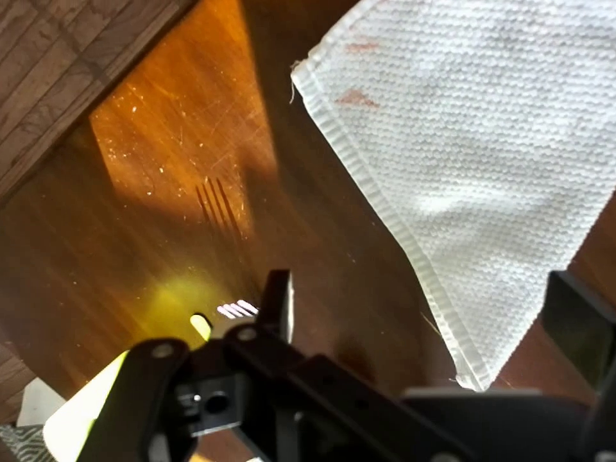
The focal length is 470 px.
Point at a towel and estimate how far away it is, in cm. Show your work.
Location: (495, 128)
Edges: (329, 30), (606, 203)
Apparent size = √((606 − 329)² + (203 − 30)²) = 327 px
Actual size ≈ 18.9 cm
Depth = focal length × actual size / apparent size = 470 × 18.9 / 327 = 27.2 cm
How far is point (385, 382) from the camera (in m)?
0.39
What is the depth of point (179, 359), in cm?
10.4
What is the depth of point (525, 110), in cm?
26.5
